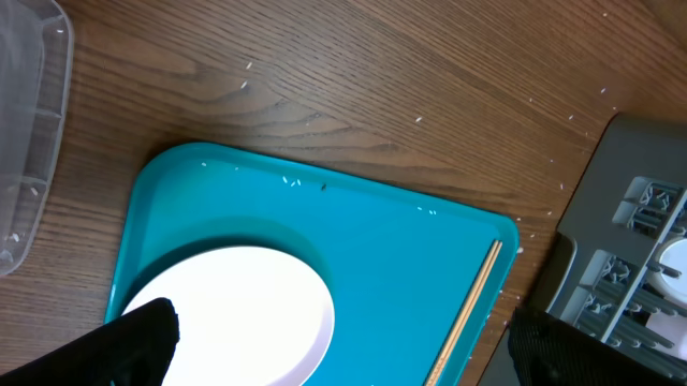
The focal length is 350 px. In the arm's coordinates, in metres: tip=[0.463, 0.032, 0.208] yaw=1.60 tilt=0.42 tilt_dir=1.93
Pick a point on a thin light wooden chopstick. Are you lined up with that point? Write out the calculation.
Thin light wooden chopstick: at (470, 300)
Spot straight below the gripper: (242, 160)
Gap right in the picture: about 0.261 m
Gap up in the picture: about -0.201 m
Picture right, in the arm's axes = (cos(yaw), sin(yaw)) = (cos(1.60), sin(1.60)) = (-0.029, 1.000)
Picture up, in the arm's axes = (-sin(yaw), cos(yaw)) = (-1.000, -0.029)
Move = gap right * picture right + gap up * picture up = 0.261 * (-0.029, 1.000) + (-0.201) * (-1.000, -0.029) = (0.193, 0.267) m
Goal = tip + move = (0.463, 0.032) + (0.193, 0.267) = (0.656, 0.299) m
Length of the move = sqrt(0.193^2 + 0.267^2) = 0.329 m
Lined up (within 0.02 m)? 0.329 >= 0.02, so no
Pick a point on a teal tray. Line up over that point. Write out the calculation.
Teal tray: at (394, 242)
Spot straight below the gripper: (242, 160)
Gap right in the picture: about 0.146 m
Gap up in the picture: about -0.100 m
Picture right, in the arm's axes = (cos(yaw), sin(yaw)) = (cos(1.60), sin(1.60)) = (-0.029, 1.000)
Picture up, in the arm's axes = (-sin(yaw), cos(yaw)) = (-1.000, -0.029)
Move = gap right * picture right + gap up * picture up = 0.146 * (-0.029, 1.000) + (-0.100) * (-1.000, -0.029) = (0.096, 0.149) m
Goal = tip + move = (0.463, 0.032) + (0.096, 0.149) = (0.559, 0.181) m
Length of the move = sqrt(0.096^2 + 0.149^2) = 0.177 m
Lined up to begin with (within 0.02 m)? 0.177 >= 0.02, so no
